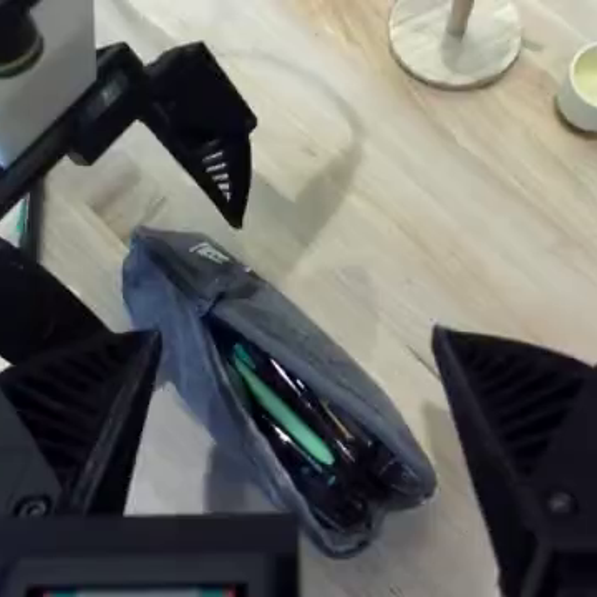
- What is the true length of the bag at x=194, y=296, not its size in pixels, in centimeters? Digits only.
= 21.8
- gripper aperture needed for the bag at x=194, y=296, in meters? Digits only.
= 0.084
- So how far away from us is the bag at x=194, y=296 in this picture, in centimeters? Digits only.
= 32.8
